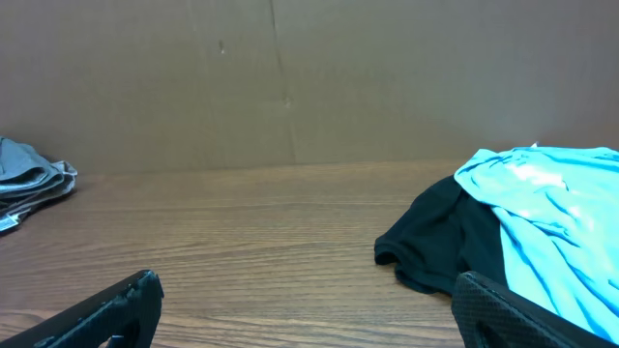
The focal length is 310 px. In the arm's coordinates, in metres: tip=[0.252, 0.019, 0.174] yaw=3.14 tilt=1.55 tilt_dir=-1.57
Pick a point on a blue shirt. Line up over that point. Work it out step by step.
Blue shirt: pixel (551, 222)
Spot straight below the gripper: below the picture
Error right in the picture ≈ 0.255 m
Error up in the picture ≈ 0.215 m
Picture right, in the arm's axes = (cos(yaw), sin(yaw)) = (cos(3.14), sin(3.14)) = (-1.000, 0.002)
Picture up, in the arm's axes = (-sin(yaw), cos(yaw)) = (-0.002, -1.000)
Move = error right * picture right + error up * picture up = 0.255 * (-1.000, 0.002) + 0.215 * (-0.002, -1.000) = (-0.255, -0.214) m
Target = tip + move = (0.252, 0.019) + (-0.255, -0.214) = (-0.003, -0.195) m
Distance to move = sqrt((-0.255)^2 + (-0.214)^2) = 0.333 m
Already lined up (within 0.02 m)? 0.333 >= 0.02, so no
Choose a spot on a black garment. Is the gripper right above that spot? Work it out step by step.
Black garment: pixel (450, 241)
Spot straight below the gripper: below the picture
Error right in the picture ≈ 0.148 m
Error up in the picture ≈ 0.219 m
Picture right, in the arm's axes = (cos(yaw), sin(yaw)) = (cos(3.14), sin(3.14)) = (-1.000, 0.002)
Picture up, in the arm's axes = (-sin(yaw), cos(yaw)) = (-0.002, -1.000)
Move = error right * picture right + error up * picture up = 0.148 * (-1.000, 0.002) + 0.219 * (-0.002, -1.000) = (-0.148, -0.219) m
Target = tip + move = (0.252, 0.019) + (-0.148, -0.219) = (0.104, -0.200) m
Distance to move = sqrt((-0.148)^2 + (-0.219)^2) = 0.264 m
Lined up (within 0.02 m)? 0.264 >= 0.02, so no
